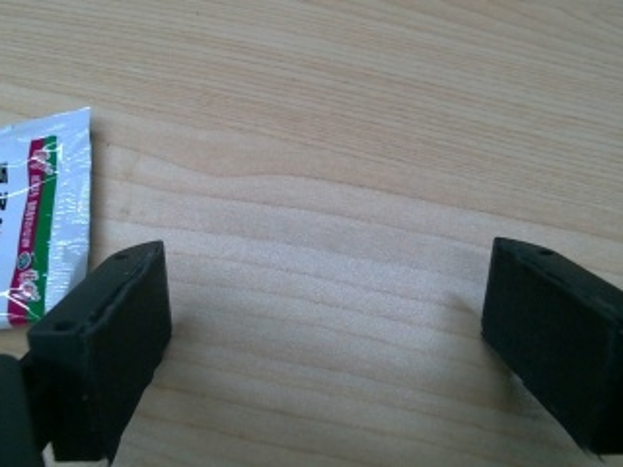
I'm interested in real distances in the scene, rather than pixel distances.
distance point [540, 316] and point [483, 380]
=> 33 mm
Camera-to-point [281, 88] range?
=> 142 mm
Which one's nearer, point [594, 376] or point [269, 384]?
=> Point [594, 376]
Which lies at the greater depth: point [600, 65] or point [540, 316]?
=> Point [600, 65]
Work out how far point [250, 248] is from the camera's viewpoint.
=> 113 mm
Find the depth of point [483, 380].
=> 99 mm
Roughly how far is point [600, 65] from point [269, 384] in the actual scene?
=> 157 mm
